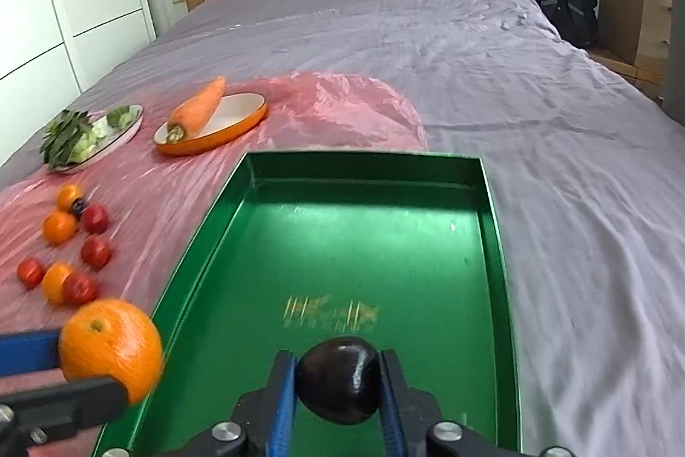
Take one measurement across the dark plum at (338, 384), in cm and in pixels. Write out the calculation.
True size ≈ 2.7 cm
Edge pixels: (338, 337), (338, 425)
Size in pixels = 425 − 337 = 88 px
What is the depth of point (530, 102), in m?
0.451
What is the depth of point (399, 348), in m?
0.222
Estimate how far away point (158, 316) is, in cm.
22.4
